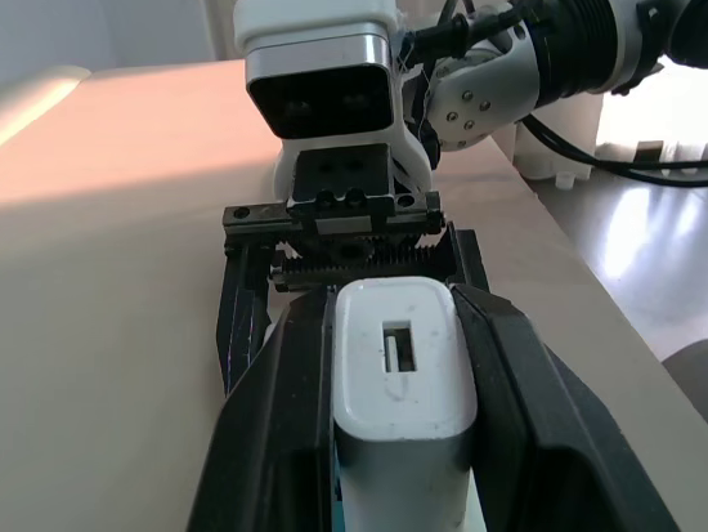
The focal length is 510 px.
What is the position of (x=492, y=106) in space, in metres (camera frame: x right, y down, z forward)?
(0.067, -0.077, 0.247)

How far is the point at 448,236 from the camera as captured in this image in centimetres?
17.6

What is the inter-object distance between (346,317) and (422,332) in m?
0.01

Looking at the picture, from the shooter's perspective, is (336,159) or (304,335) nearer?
(304,335)

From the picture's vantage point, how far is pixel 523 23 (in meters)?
0.24

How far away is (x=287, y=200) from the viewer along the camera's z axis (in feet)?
0.58

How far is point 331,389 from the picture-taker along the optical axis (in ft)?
0.23

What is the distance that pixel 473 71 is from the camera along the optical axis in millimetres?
235

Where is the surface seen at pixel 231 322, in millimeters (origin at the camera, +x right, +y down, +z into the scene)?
(-38, 17, 155)

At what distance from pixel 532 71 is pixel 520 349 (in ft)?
0.67

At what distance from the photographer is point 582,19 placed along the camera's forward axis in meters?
0.24

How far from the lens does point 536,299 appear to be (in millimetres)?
214

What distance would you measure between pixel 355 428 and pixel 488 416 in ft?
0.06

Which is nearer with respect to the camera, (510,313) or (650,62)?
(510,313)

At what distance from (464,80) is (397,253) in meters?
0.10

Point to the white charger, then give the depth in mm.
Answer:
(402, 405), 72 mm

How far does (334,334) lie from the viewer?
0.08 m
